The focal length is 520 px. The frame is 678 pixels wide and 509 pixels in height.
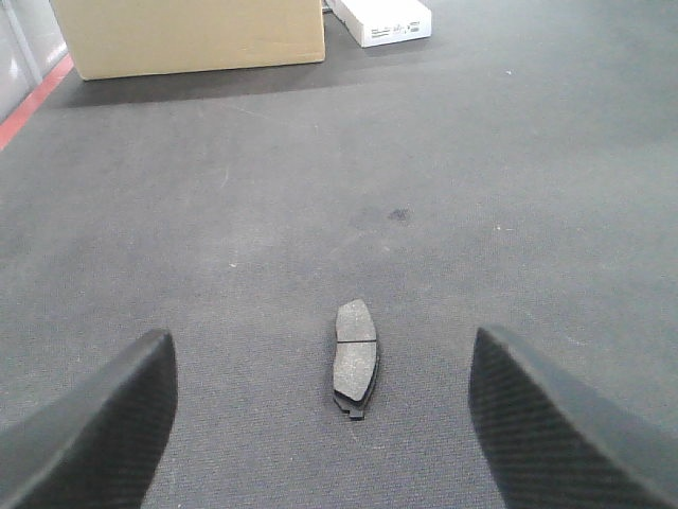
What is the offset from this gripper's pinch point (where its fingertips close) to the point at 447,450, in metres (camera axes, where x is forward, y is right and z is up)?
(0.216, 0.077, -0.110)

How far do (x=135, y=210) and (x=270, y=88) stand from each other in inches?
12.98

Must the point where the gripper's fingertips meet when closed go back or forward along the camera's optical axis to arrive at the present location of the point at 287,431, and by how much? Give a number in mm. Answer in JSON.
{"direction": "forward", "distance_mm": 235}

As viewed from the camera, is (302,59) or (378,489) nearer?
(378,489)

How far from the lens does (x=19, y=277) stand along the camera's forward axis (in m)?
0.499

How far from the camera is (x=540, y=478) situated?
8.8 cm

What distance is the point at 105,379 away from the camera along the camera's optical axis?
0.318ft

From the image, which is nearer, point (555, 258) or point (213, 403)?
point (213, 403)

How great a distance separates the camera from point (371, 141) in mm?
658

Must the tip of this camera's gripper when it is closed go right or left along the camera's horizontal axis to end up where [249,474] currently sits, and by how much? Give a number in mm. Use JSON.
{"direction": "left", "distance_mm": 49}

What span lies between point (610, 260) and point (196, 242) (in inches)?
15.01

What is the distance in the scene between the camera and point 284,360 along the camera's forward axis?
0.401 m

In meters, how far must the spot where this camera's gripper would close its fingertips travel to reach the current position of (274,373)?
0.285

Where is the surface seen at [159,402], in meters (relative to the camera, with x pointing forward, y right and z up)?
(0.110, -0.035, -0.036)

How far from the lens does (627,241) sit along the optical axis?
47.2 centimetres

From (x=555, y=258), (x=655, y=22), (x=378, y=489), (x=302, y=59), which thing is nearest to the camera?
(x=378, y=489)

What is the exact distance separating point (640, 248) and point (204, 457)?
1.302 feet

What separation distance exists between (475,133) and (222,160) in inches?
12.32

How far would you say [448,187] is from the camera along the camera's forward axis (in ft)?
1.853

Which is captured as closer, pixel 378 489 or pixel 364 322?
pixel 378 489

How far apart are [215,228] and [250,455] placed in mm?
255

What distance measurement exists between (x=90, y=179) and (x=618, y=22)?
103.4cm

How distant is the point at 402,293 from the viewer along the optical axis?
1.464 feet

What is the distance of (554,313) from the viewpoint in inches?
16.36

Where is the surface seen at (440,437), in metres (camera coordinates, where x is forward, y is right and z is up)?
(0.344, 0.075, -0.135)

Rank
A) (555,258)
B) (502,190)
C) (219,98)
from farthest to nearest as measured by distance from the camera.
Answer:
(219,98), (502,190), (555,258)

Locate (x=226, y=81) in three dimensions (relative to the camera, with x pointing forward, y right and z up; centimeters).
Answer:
(83.8, -15.9, 24.0)
